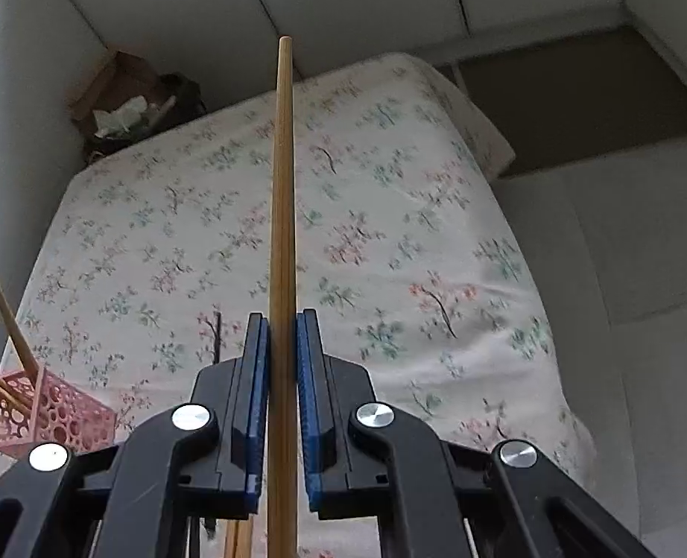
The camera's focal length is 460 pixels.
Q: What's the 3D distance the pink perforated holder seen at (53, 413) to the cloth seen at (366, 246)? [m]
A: Just about 0.300 meters.
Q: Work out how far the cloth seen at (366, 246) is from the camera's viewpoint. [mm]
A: Looks like 397 millimeters.
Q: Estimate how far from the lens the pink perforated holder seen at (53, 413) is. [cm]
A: Roughly 30.5 centimeters.
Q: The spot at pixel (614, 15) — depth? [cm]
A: Looks like 79.8 centimeters.
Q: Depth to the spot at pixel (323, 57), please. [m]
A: Roughly 0.932 meters from the viewpoint.
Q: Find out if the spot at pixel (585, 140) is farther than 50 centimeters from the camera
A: yep
